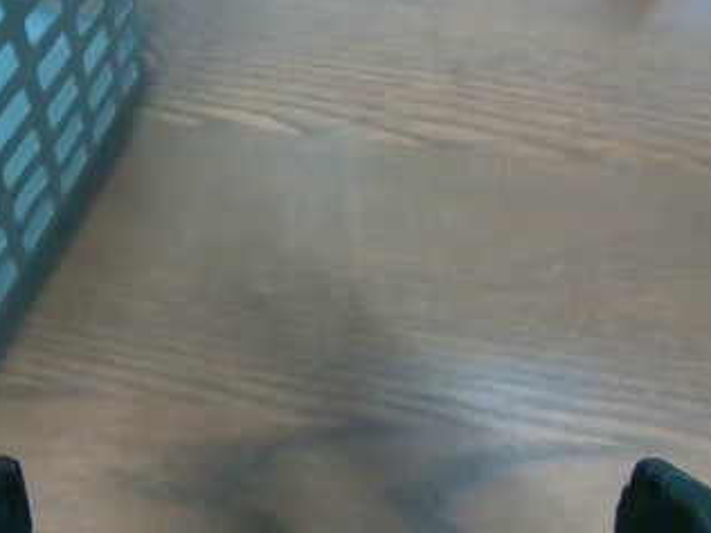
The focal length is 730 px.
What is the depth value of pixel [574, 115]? Around 0.461 metres.
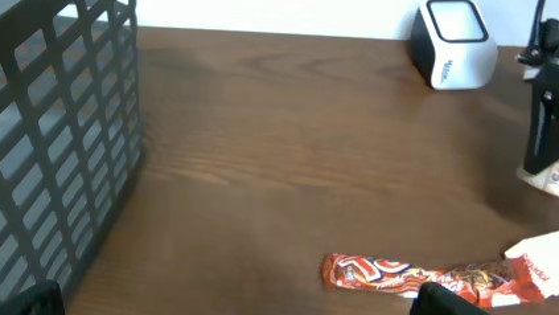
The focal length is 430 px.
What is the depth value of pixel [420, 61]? Around 0.634 metres.
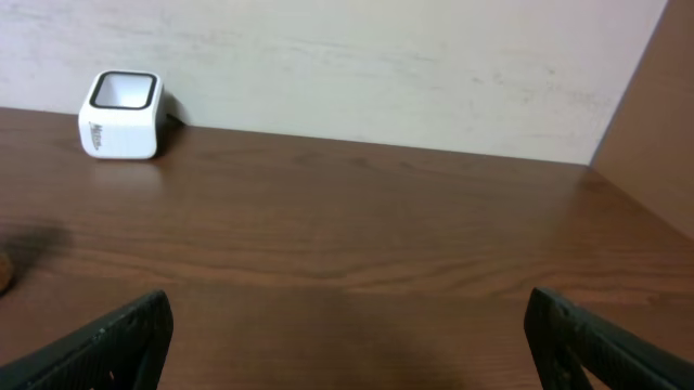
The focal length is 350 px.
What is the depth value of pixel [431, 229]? Around 0.414 metres.
